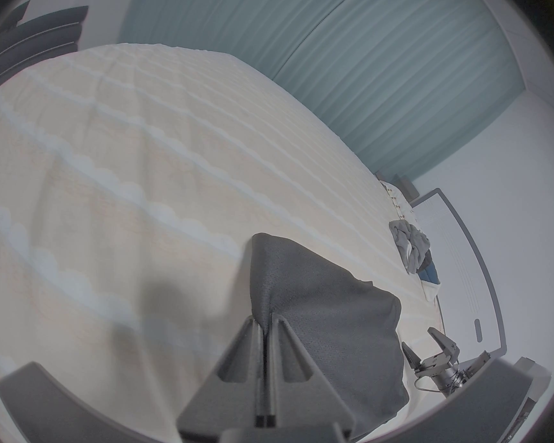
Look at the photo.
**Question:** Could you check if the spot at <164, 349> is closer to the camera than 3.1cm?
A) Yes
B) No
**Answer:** B

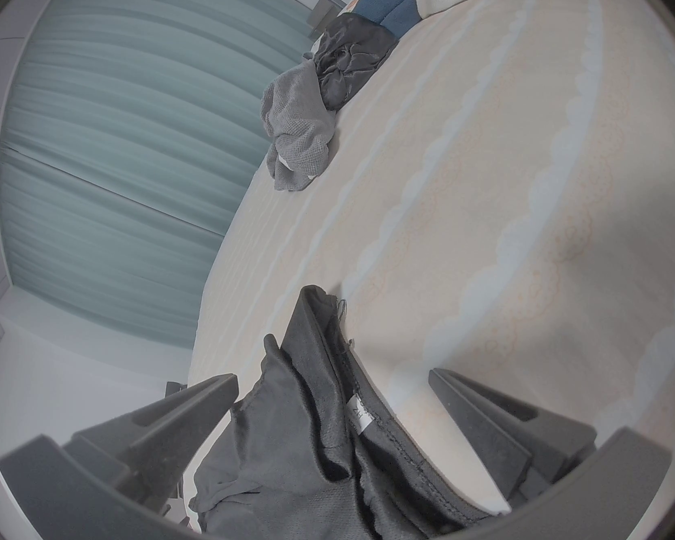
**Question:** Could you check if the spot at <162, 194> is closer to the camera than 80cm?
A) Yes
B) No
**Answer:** B

